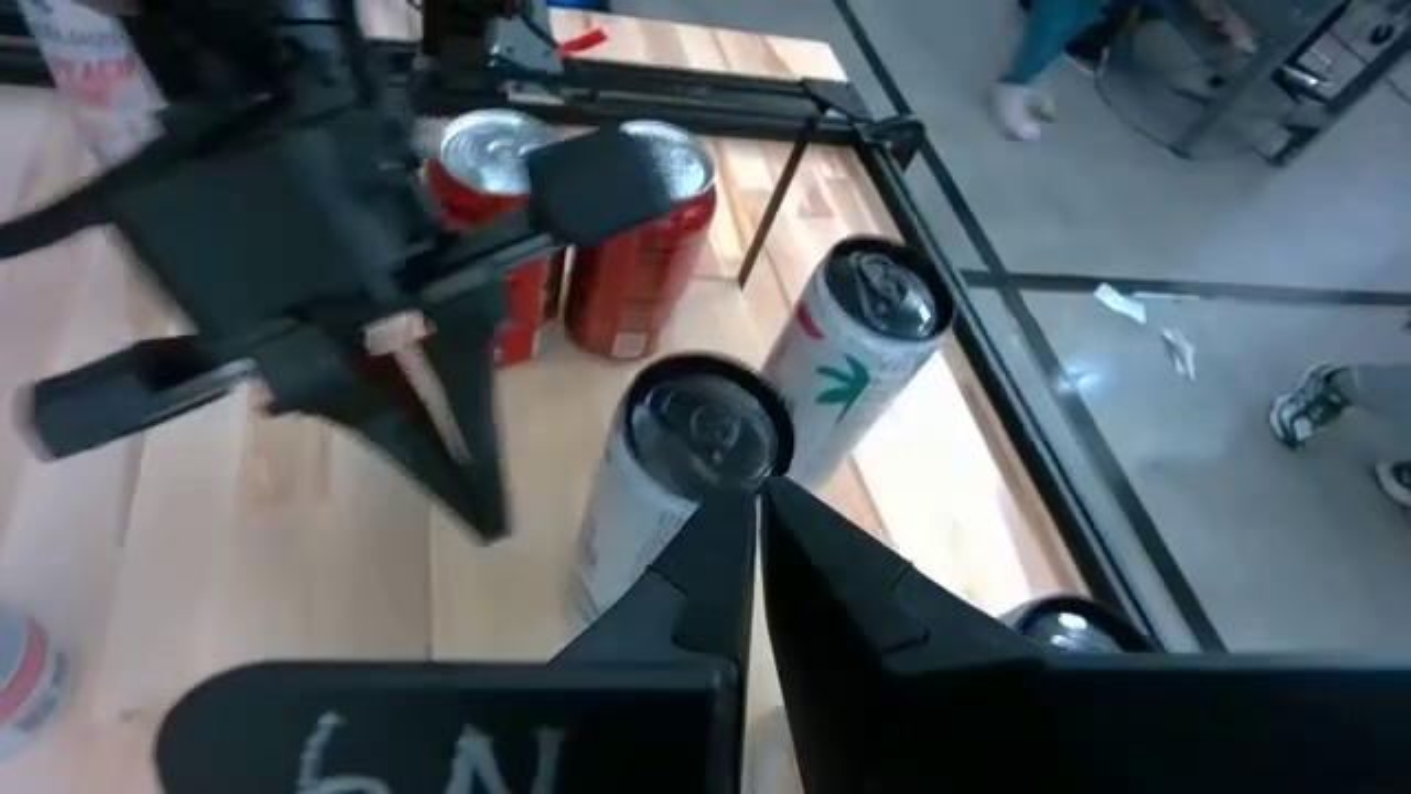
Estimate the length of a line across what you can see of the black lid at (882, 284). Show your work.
True span ≈ 5.0 cm
Endpoints: (833, 252), (943, 325)
Apparent span = √((943 - 833)² + (325 - 252)²) = 132 px
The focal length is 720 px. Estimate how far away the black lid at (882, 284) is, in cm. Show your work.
Depth = focal length · true span / apparent span = 720 · 5.0 / 132 = 27.3 cm
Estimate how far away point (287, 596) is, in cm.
34.0
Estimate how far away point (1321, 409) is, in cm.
200.7
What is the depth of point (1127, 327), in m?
2.06
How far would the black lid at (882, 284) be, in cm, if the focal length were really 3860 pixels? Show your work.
Depth = focal length · true span / apparent span = 3860 · 5.0 / 132 = 146.2 cm
